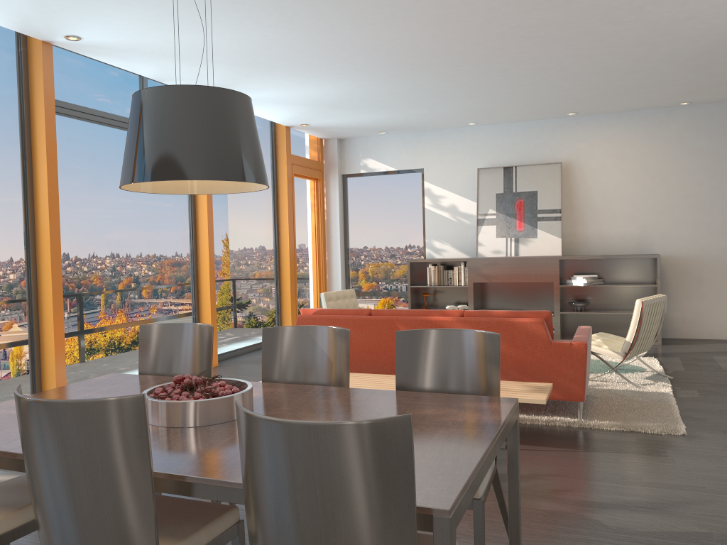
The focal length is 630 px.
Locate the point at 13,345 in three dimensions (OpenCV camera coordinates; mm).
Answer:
(-2871, 641, 5158)

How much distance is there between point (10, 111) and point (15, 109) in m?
0.06

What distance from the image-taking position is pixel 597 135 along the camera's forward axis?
350 inches

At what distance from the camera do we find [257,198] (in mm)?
8724

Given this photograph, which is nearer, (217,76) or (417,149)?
(217,76)

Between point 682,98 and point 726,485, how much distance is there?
19.8 feet

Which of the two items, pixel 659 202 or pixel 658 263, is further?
pixel 659 202

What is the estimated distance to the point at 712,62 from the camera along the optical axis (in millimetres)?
6407

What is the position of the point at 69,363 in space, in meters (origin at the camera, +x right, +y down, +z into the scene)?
(-2.65, 0.87, 5.69)

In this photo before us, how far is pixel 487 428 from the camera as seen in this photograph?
2.18 m

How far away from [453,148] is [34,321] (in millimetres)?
6428

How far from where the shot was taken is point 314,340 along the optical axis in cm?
315

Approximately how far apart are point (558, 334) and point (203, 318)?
4672 millimetres

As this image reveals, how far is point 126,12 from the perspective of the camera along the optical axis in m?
4.67

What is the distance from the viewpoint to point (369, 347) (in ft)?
16.7

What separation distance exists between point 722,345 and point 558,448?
5021 millimetres

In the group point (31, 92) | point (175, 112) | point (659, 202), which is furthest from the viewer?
point (659, 202)

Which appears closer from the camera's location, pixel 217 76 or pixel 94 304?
pixel 94 304

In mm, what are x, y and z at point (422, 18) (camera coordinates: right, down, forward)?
(462, -1959, 4967)

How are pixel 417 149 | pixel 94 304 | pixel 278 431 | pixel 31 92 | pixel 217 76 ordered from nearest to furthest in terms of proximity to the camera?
pixel 278 431 < pixel 31 92 < pixel 94 304 < pixel 217 76 < pixel 417 149

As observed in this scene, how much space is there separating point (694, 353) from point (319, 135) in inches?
239

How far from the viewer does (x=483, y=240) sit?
9.22m

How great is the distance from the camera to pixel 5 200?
16.8 feet
